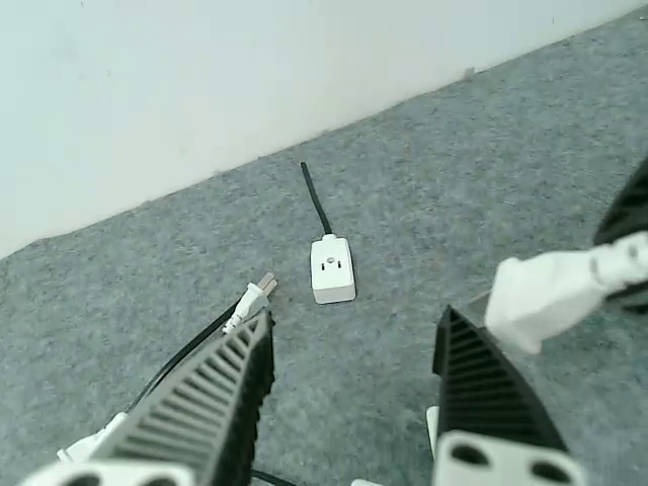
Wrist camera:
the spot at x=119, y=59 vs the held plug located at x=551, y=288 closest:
the held plug located at x=551, y=288
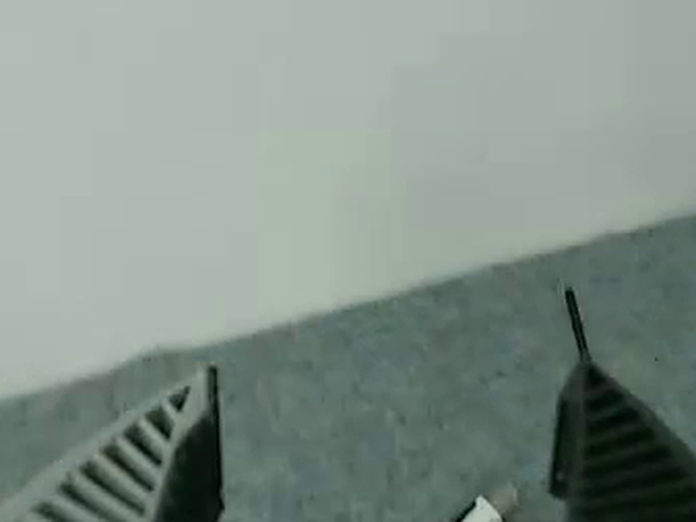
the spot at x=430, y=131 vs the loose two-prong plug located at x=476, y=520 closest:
the loose two-prong plug located at x=476, y=520
